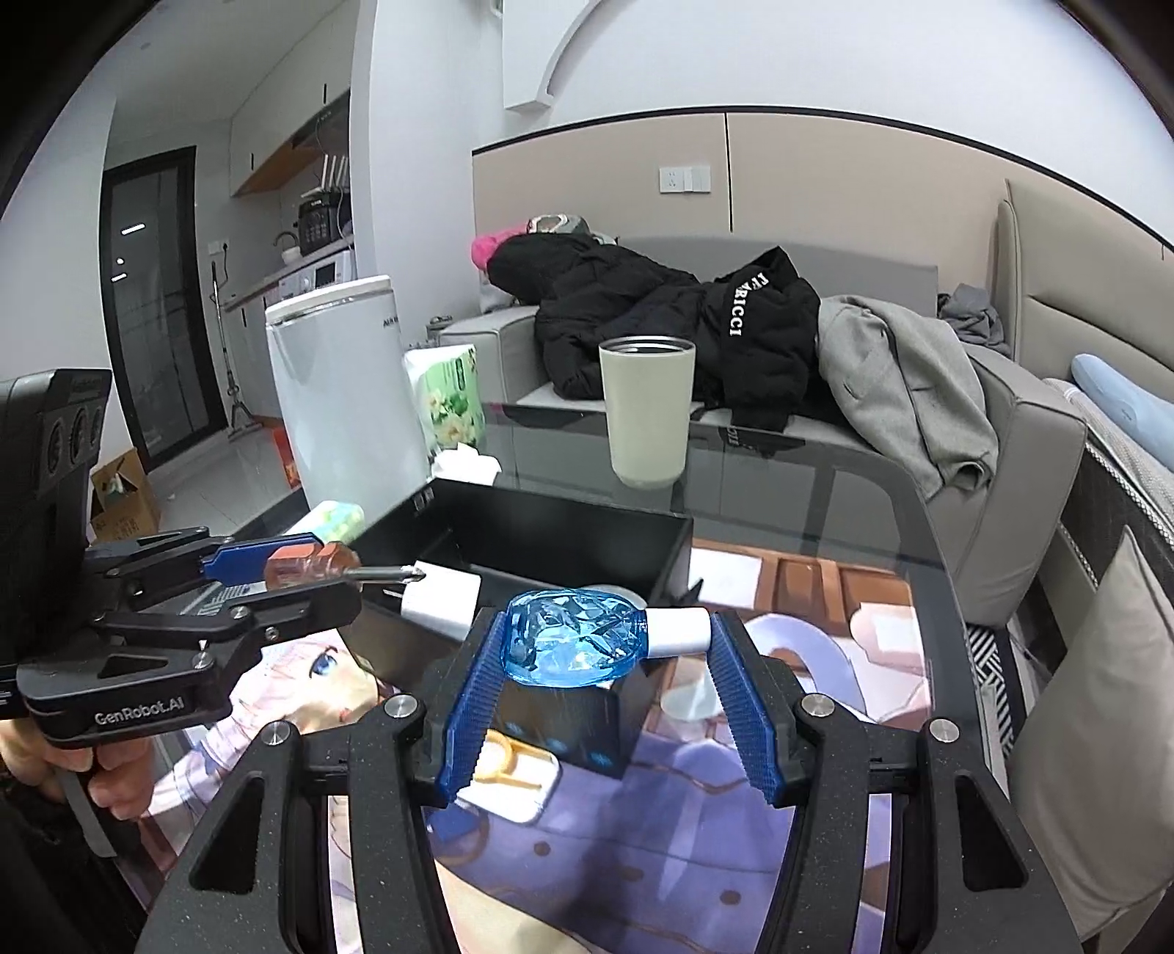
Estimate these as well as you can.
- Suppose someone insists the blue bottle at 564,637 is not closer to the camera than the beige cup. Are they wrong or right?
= wrong
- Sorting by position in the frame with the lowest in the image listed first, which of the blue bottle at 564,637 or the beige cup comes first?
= the blue bottle
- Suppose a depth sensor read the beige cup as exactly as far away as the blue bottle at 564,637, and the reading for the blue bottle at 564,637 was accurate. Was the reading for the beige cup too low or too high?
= too low
